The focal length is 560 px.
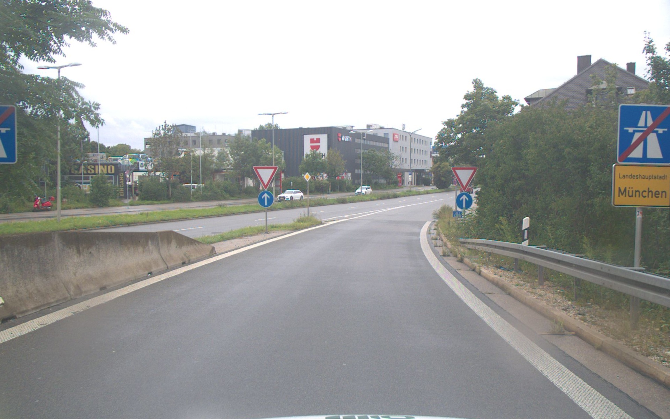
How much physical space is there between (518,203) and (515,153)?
7.34ft

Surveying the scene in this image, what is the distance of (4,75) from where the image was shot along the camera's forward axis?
10337mm

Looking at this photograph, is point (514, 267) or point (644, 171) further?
point (514, 267)

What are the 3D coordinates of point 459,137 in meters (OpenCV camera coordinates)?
(5.37, -2.94, 25.44)

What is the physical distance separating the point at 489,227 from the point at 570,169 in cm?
764

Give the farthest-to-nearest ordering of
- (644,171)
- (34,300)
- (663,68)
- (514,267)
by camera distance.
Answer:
(514,267) > (663,68) > (644,171) > (34,300)

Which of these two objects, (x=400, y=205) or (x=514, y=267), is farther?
(x=400, y=205)

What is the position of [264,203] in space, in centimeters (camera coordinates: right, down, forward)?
(-351, -14, 2609)

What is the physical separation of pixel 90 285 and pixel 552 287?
823 centimetres

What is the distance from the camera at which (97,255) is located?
9.53 m

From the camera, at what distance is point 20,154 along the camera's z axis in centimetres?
868

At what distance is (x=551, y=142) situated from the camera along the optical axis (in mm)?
15162

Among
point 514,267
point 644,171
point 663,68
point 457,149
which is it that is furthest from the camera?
point 457,149

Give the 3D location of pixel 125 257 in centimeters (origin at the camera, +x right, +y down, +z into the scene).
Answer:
(-405, 92, 1059)

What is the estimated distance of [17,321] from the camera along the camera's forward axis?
7009 mm

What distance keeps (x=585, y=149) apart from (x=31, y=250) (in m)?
12.1

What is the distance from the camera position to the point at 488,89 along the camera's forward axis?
2500 centimetres

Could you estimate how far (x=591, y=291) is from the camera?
895cm

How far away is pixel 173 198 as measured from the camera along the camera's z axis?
6445cm

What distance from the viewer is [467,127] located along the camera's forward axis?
24.5 m

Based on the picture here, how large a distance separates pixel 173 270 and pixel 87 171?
54680mm

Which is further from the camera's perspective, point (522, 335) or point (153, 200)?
point (153, 200)

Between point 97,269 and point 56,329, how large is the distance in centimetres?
289
